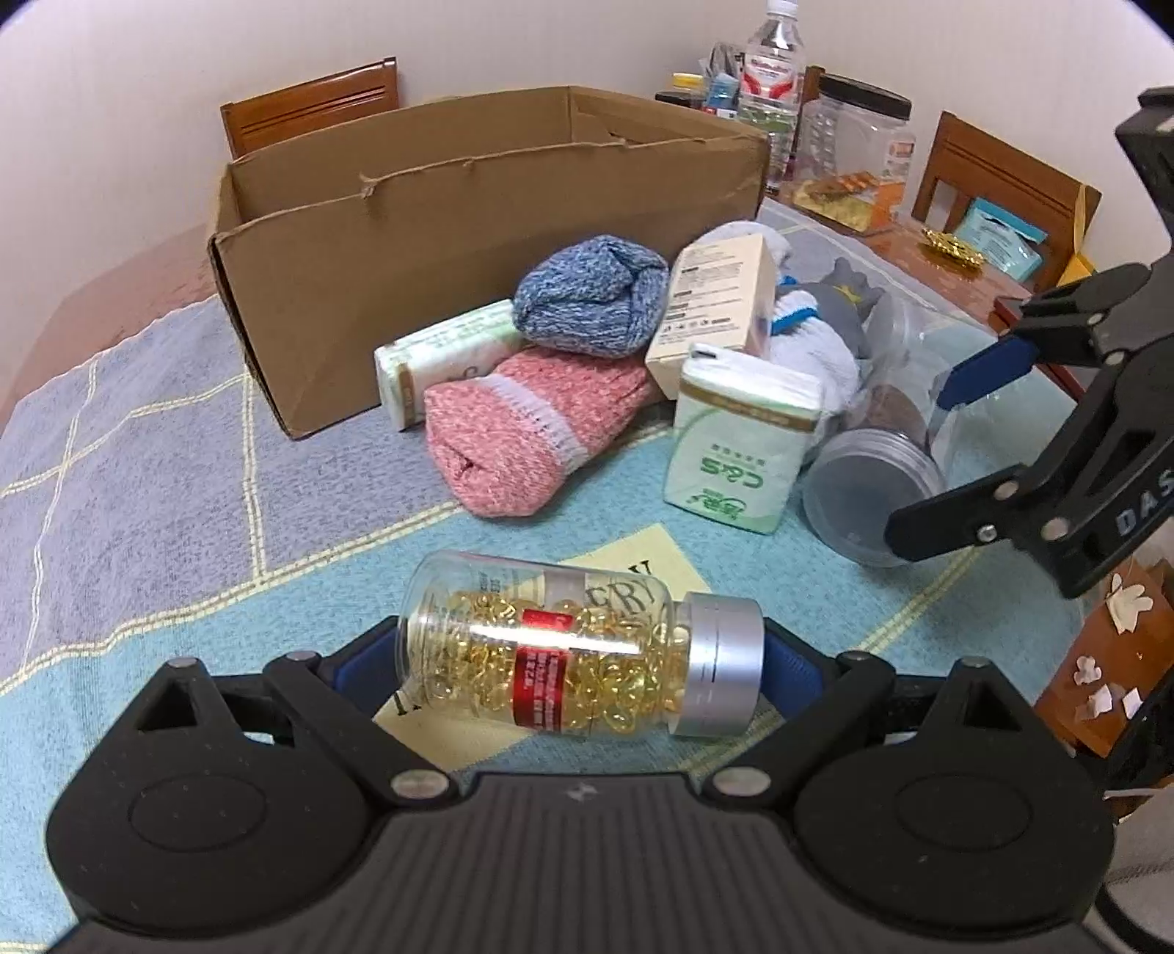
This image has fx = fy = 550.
What's the real length of the pink sock, longest dimension (inches)? Number only.
4
So how far is the pink sock at [507, 435] from the cardboard box at [360, 233] (inches)? Number only.
4
distance camera the cardboard box at [360, 233]
Measure in inches. Number only.
7
